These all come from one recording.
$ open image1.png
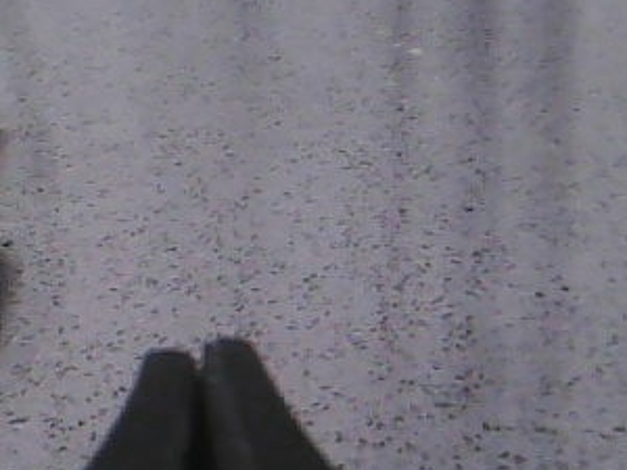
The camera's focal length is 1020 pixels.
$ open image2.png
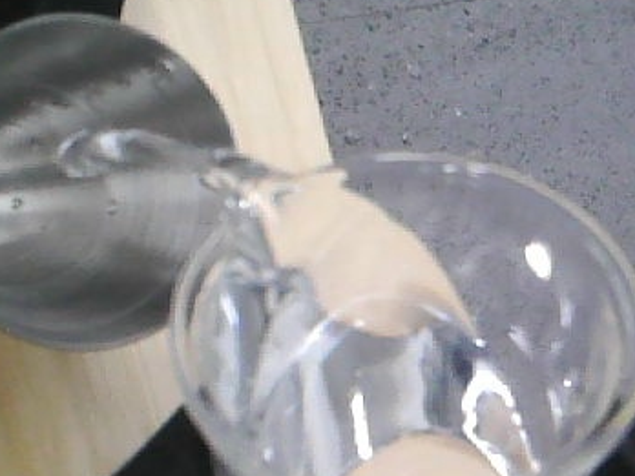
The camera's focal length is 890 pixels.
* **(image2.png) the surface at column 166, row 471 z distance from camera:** 9.5 cm
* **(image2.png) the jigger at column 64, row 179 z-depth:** 13.1 cm
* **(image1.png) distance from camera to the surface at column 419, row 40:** 46.6 cm
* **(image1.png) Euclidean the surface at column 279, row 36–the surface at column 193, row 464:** 40.9 cm
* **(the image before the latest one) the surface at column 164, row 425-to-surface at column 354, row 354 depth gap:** 17.1 cm
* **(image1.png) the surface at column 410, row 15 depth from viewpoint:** 49.6 cm
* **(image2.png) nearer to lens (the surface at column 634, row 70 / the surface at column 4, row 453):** the surface at column 4, row 453
